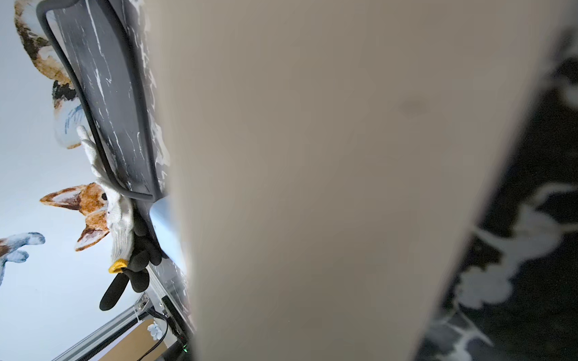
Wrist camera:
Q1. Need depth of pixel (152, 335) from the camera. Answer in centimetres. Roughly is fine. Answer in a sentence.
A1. Pixel (152, 335) has a depth from the camera of 61 cm.

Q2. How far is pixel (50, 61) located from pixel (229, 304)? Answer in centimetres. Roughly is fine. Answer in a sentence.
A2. From pixel (50, 61) to pixel (229, 304) it is 43 cm.

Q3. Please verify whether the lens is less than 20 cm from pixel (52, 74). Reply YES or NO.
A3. NO

